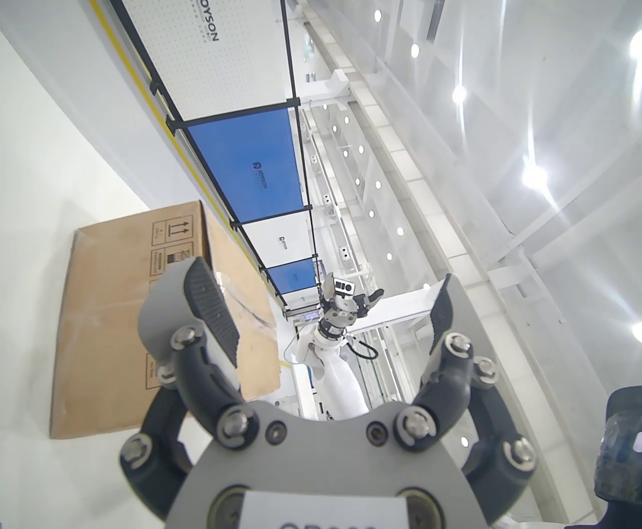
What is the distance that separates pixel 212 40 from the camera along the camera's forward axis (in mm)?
1621

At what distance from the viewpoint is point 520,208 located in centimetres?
473.3

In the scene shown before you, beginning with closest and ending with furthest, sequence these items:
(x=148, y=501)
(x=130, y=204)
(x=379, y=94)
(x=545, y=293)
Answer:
1. (x=148, y=501)
2. (x=130, y=204)
3. (x=545, y=293)
4. (x=379, y=94)

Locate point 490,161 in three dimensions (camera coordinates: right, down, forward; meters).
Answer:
(3.541, -2.250, 5.035)

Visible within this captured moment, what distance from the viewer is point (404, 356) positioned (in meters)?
7.458

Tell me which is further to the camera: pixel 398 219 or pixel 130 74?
pixel 398 219

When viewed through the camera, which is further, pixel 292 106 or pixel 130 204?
pixel 292 106

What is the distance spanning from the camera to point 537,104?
3.936m

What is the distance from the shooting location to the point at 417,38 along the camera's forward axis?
5574mm

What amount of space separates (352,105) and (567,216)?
760.8cm

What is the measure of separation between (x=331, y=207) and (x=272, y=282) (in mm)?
4700

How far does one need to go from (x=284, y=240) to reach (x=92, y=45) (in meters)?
2.910

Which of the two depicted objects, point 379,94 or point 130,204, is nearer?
point 130,204

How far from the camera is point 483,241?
566.6 cm

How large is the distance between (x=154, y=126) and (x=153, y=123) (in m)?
0.023

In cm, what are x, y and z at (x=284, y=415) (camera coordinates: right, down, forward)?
(-1.2, 4.3, 6.6)

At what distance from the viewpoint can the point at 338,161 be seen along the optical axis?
924.7 cm

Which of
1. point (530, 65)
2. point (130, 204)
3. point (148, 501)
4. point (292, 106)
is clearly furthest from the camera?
point (530, 65)

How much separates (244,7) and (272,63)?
0.385m

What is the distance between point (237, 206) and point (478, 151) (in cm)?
533.1

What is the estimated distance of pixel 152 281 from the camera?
252 mm

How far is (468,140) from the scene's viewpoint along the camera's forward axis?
536.3 cm

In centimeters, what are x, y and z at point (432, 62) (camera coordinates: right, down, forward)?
(254.8, -492.6, 554.3)
